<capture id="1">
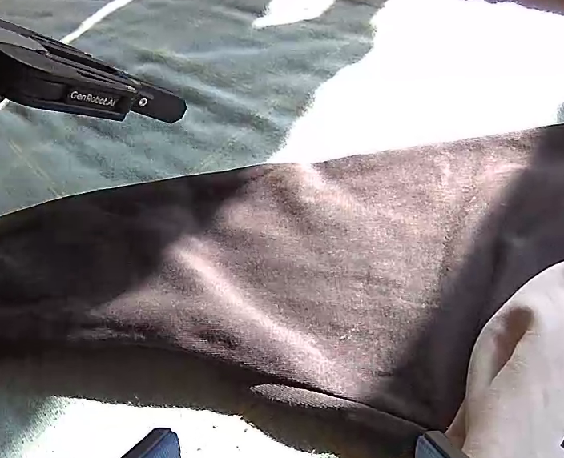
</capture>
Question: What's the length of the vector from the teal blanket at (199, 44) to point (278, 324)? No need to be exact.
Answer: 12 inches

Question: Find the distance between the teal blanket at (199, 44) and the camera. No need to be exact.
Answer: 20 inches

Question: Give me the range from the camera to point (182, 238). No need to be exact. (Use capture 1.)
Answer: 14 inches

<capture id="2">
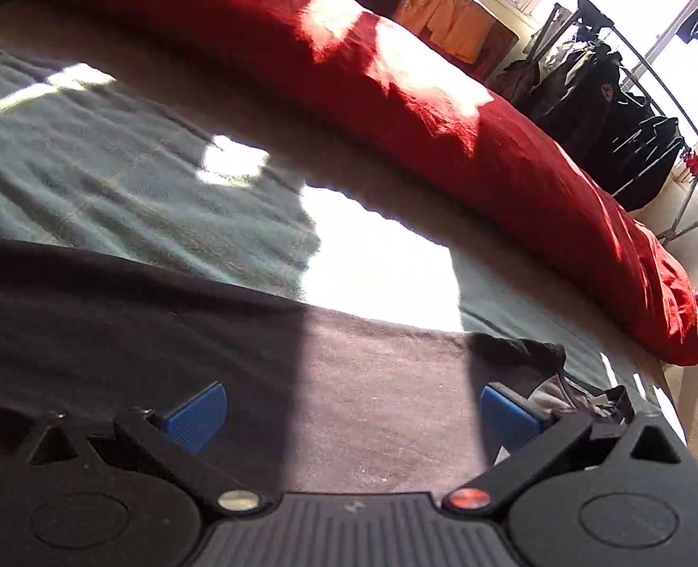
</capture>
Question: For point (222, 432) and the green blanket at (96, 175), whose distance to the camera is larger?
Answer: The green blanket at (96, 175)

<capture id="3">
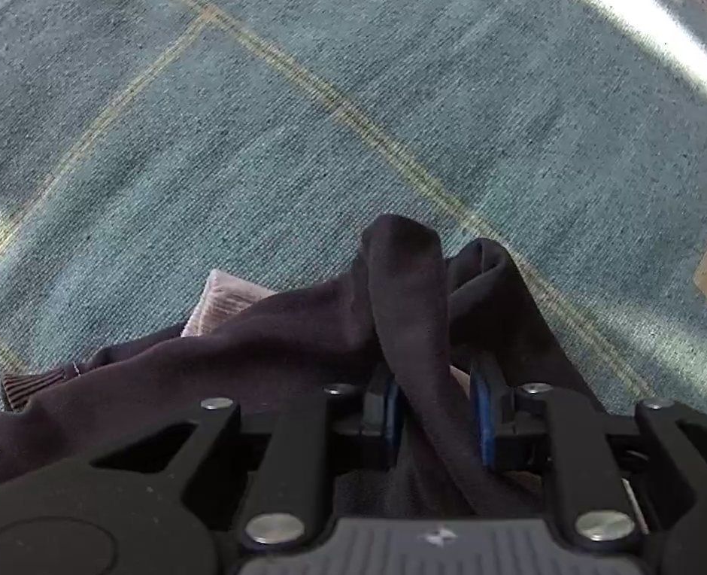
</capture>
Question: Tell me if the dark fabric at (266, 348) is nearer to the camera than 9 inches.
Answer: Yes

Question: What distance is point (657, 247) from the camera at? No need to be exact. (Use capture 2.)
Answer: 32 inches

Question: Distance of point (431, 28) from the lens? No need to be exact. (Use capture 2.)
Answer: 51 inches

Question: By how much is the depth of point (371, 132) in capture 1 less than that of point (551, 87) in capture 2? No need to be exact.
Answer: 38 inches

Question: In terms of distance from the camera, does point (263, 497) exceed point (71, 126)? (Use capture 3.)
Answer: No

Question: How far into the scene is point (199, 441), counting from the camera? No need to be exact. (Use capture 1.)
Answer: 10 inches

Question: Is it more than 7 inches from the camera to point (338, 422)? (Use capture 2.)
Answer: Yes

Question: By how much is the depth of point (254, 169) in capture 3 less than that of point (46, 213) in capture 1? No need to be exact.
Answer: 8 inches

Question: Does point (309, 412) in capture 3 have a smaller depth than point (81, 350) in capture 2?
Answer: Yes

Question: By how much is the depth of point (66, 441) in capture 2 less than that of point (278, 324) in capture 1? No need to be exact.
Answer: 9 inches

